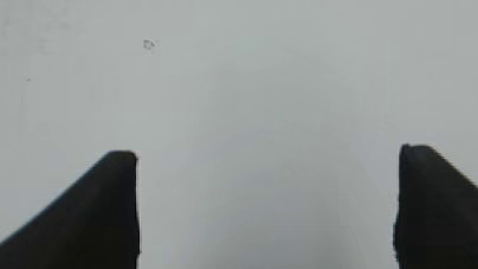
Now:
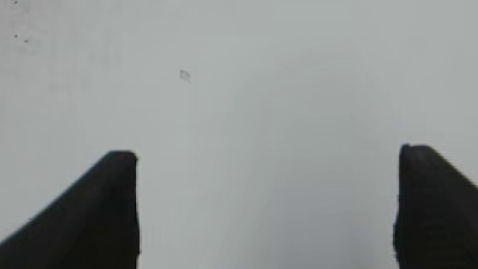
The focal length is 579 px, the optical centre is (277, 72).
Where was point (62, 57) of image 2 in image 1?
[17, 23]
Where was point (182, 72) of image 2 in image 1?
[146, 42]
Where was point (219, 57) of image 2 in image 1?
[186, 28]
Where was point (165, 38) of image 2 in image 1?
[128, 6]
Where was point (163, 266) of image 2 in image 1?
hidden
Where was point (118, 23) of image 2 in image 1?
out of view
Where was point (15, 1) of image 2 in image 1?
out of view
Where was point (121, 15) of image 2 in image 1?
out of view
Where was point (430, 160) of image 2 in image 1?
on the gripper
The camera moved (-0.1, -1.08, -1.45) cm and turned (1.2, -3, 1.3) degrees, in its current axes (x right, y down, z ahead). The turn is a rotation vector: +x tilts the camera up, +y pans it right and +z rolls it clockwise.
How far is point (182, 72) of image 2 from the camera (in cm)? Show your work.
Match in image 1: (146, 42)
Lens distortion: small
Corrected for the turn = (146, 42) rotated by (-1.2, 3, -1.3) degrees = (177, 57)
Shift in y = 57 - 72 = -15 px
Pixels from centre = 57 - 72 = -15 px
Depth = (focal length × move down - pixels from centre × move ahead) / shift = (579 × (-1.08) - (-15) × (-1.45)) / (-15) = (-625.32 - 21.75) / (-15) = -647.07 / (-15) = 43.1 cm
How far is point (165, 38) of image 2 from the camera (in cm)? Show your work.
Match in image 1: (128, 6)
Lens distortion: small
Corrected for the turn = (128, 6) rotated by (-1.2, 3, -1.3) degrees = (159, 22)
Shift in y = 22 - 38 = -16 px
Pixels from centre = 22 - 72 = -50 px
Depth = (focal length × move down - pixels from centre × move ahead) / shift = (579 × (-1.08) - (-50) × (-1.45)) / (-16) = (-625.32 - 72.5) / (-16) = -697.82 / (-16) = 43.6 cm
